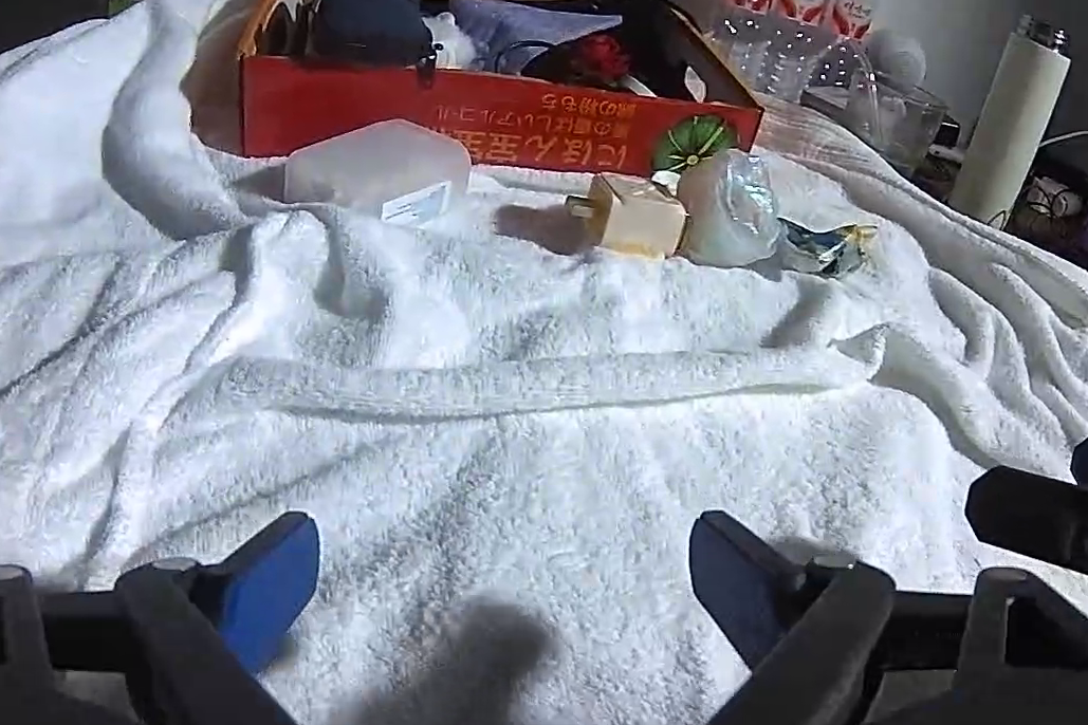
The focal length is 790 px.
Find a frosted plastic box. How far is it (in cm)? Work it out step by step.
Pixel: (377, 165)
Edge pixels: (294, 152), (467, 184)
Size in pixels = √((467 − 294)² + (184 − 152)²) = 176 px
True size ≈ 9.4 cm
Depth = focal length × true size / size in pixels = 790 × 9.4 / 176 = 42.2 cm
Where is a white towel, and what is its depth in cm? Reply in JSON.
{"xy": [198, 364], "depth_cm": 27.9}
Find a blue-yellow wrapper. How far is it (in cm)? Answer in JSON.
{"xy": [827, 247], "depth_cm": 40.6}
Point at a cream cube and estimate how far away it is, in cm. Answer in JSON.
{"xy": [637, 216], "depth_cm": 39.8}
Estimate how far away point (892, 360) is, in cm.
35.5
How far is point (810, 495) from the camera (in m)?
0.287
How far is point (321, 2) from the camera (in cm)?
42.8
